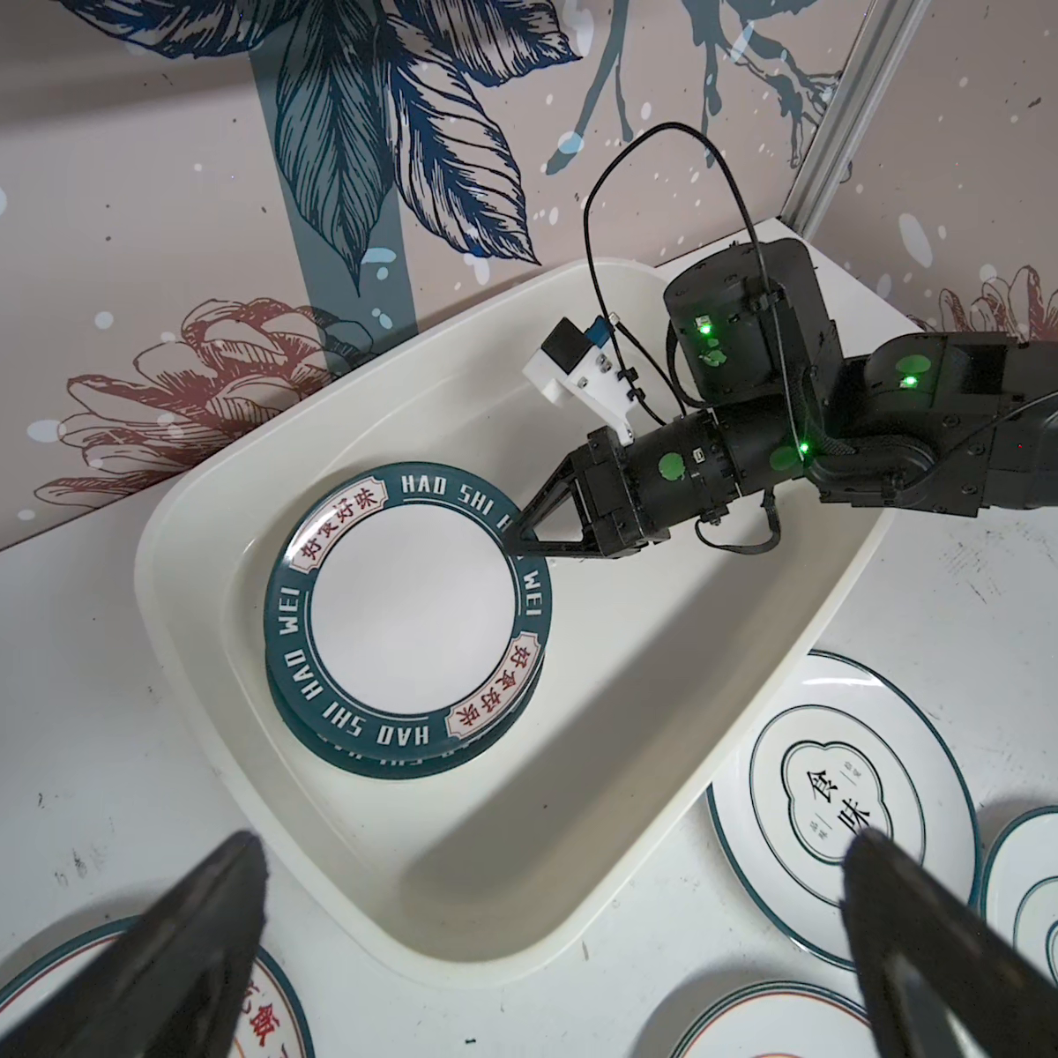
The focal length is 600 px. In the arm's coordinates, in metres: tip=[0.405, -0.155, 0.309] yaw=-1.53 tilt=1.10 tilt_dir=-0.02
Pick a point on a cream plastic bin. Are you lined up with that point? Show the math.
Cream plastic bin: at (465, 868)
Where the gripper would land if it went straight down: (494, 940)
Offset right in the picture ≈ -0.016 m
Offset up in the picture ≈ 0.036 m
Picture right, in the arm's axes = (cos(yaw), sin(yaw)) = (cos(-1.53), sin(-1.53)) = (0.041, -0.999)
Picture up, in the arm's axes = (-sin(yaw), cos(yaw)) = (0.999, 0.041)
Move = offset right · picture right + offset up · picture up = -0.016 · (0.041, -0.999) + 0.036 · (0.999, 0.041) = (0.035, 0.017) m
New position = tip + move = (0.405, -0.155) + (0.035, 0.017) = (0.440, -0.138) m
Distance to move = √(0.035² + 0.017²) = 0.039 m
Lined up (within 0.02 m)? 0.039 ≥ 0.02, so no
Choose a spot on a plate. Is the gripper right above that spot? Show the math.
Plate: at (841, 762)
Where the gripper would land if it went straight down: (494, 940)
Offset right in the picture ≈ 0.235 m
Offset up in the picture ≈ 0.096 m
Picture right, in the arm's axes = (cos(yaw), sin(yaw)) = (cos(-1.53), sin(-1.53)) = (0.041, -0.999)
Picture up, in the arm's axes = (-sin(yaw), cos(yaw)) = (0.999, 0.041)
Move = offset right · picture right + offset up · picture up = 0.235 · (0.041, -0.999) + 0.096 · (0.999, 0.041) = (0.106, -0.231) m
New position = tip + move = (0.405, -0.155) + (0.106, -0.231) = (0.511, -0.386) m
Distance to move = √(0.106² + (-0.231)²) = 0.254 m
Lined up (within 0.02 m)? 0.254 ≥ 0.02, so no
